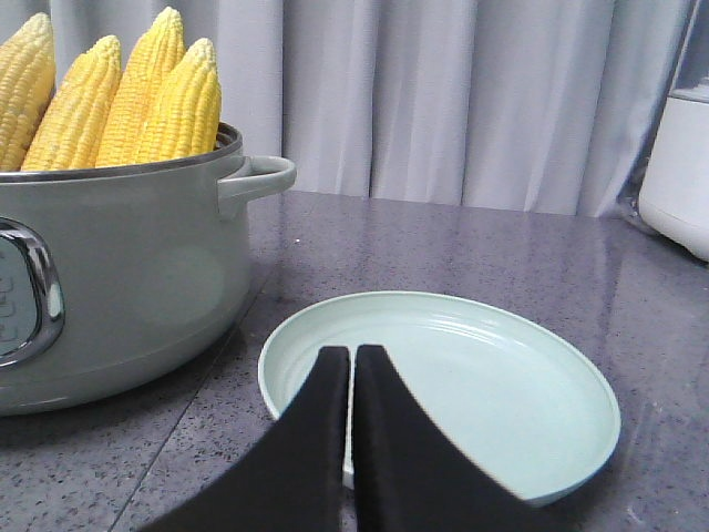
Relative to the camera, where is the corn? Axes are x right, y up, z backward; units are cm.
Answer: (-19.5, 7.6, -37.6)
